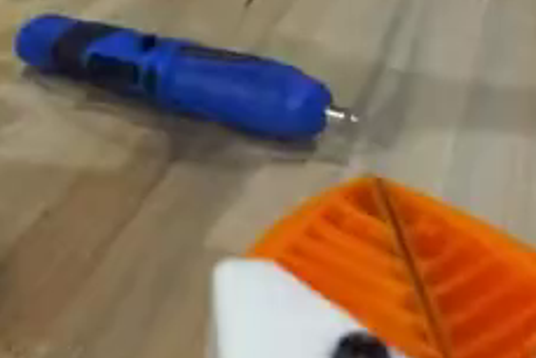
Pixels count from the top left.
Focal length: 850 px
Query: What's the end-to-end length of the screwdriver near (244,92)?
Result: ~221mm
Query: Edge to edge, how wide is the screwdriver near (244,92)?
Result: ~40mm
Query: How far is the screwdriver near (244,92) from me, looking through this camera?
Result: ~495mm
